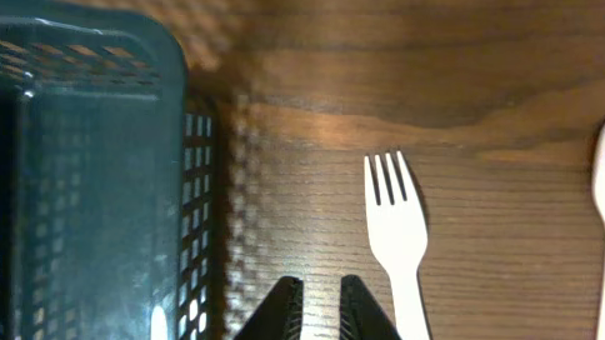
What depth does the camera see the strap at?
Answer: Can't see any strap
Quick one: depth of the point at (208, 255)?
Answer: Around 19.9 centimetres
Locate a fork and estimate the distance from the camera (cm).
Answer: (400, 249), 19.1 centimetres
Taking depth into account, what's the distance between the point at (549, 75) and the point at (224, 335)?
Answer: Around 20.2 centimetres
